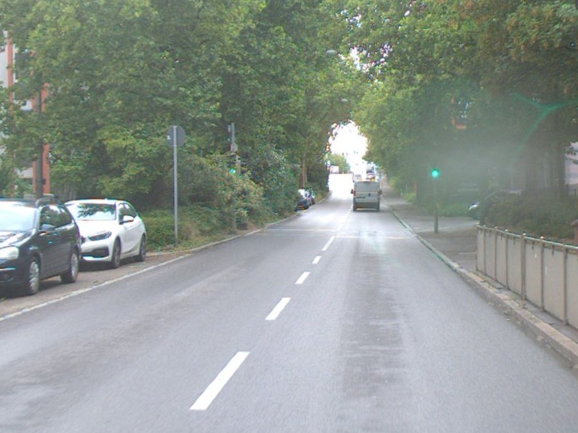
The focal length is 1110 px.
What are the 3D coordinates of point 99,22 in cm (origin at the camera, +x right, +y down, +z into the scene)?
(-493, -484, 2951)

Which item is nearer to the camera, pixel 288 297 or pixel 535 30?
pixel 288 297

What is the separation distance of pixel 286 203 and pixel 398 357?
5291 cm

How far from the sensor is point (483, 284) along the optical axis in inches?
763

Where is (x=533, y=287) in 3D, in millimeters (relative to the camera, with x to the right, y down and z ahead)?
(3449, 959, 15387)

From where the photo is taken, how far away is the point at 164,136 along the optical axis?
31352 millimetres

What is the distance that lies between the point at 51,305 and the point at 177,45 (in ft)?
59.6

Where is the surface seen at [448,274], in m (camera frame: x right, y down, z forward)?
(3.22, 1.12, 22.15)

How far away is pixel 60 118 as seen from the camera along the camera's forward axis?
33825 millimetres

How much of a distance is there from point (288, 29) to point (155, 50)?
77.2 feet

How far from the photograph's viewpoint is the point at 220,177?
129ft

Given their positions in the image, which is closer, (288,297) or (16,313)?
(16,313)

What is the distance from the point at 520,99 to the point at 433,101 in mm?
8181

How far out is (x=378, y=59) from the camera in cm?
4448

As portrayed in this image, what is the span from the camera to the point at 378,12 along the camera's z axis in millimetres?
45141

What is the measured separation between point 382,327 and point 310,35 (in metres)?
45.1

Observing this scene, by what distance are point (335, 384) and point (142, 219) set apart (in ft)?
60.0

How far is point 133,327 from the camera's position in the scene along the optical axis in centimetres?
1319

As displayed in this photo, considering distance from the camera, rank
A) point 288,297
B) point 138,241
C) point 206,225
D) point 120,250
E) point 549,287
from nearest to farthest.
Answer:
point 549,287 → point 288,297 → point 120,250 → point 138,241 → point 206,225

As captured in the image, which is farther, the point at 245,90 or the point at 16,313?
the point at 245,90

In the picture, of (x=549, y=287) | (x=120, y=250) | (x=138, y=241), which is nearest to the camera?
(x=549, y=287)

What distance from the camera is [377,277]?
69.7 ft

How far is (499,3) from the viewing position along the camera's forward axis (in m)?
28.2
